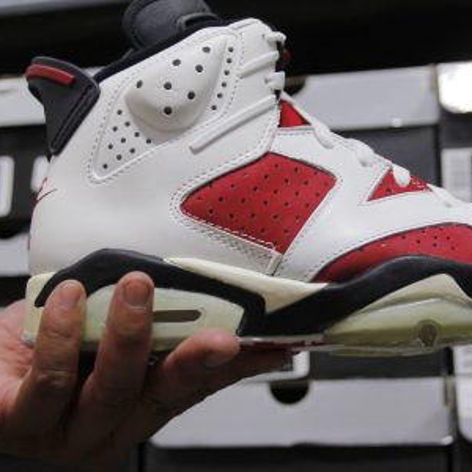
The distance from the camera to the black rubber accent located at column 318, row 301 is 25.8 inches.
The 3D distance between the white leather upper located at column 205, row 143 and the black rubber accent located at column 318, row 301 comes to 3.8 inches.
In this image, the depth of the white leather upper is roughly 26.3 inches.
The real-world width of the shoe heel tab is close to 1.2 inches.
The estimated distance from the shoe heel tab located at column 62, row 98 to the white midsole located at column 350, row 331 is 7.3 inches.
